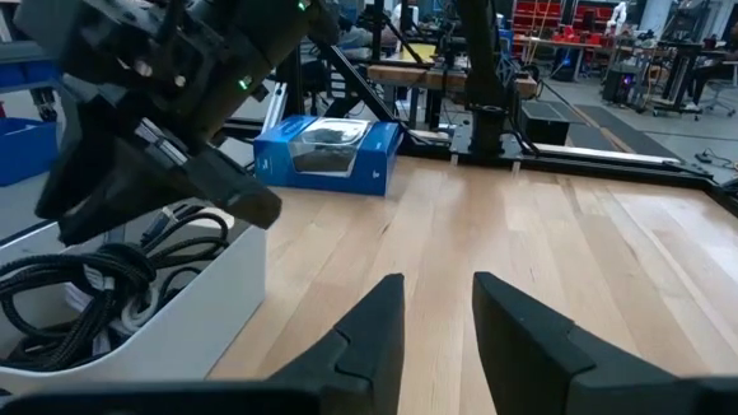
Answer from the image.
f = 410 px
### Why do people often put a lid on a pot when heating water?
A lid keeps heat in, so the water boils sooner.

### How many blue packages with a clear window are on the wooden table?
There is one blue package with a clear window on the table.

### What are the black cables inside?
The black cables are inside a white, open-topped container.

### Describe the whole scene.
A robot work area has a light wooden tabletop, with a black robot arm reaching in from the left and dark gripper jaws at the bottom. Cables and a blue package are at the left side of the table. Behind it is a busy workshop with benches, equipment and red storage.

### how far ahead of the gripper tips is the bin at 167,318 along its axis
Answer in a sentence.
Measured along the approach axis, the fingertips are short of the bin at 167,318 by 0.091 m.

